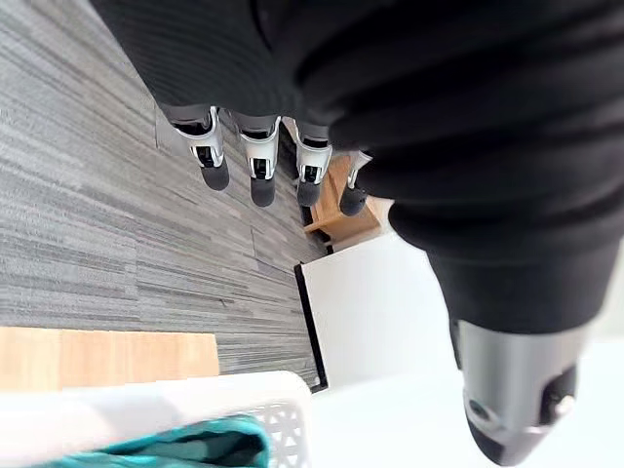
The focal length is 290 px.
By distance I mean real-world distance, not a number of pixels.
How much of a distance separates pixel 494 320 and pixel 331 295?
4.807ft

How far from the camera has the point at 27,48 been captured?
0.699m

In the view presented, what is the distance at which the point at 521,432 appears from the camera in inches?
2.77

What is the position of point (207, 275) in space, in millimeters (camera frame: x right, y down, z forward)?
(-349, 98, 911)

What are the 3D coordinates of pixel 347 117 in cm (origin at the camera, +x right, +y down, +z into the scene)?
(0.6, -2.6, 6.1)

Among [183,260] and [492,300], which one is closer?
[492,300]

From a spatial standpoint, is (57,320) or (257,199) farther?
(57,320)

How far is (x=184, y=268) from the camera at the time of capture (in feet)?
2.795

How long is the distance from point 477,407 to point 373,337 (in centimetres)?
138.3

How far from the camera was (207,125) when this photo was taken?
0.420ft

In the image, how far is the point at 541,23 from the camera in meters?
0.040

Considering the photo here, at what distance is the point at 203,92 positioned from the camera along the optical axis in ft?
0.285

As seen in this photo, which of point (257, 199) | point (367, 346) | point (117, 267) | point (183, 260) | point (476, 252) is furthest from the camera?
point (367, 346)

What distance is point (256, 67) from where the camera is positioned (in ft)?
0.226

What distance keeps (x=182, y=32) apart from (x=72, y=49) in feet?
3.631

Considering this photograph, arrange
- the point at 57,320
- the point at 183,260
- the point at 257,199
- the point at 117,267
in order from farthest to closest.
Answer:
the point at 183,260, the point at 117,267, the point at 57,320, the point at 257,199

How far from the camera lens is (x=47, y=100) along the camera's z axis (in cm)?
69.8

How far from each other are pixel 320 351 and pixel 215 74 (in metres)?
1.474

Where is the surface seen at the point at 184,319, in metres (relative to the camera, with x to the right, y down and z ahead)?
(-0.364, 0.203, 0.794)

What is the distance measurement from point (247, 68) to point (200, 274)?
900mm

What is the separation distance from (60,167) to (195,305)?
0.456 m

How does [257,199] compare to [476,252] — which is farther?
[257,199]

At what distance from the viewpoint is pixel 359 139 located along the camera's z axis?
6.2 centimetres
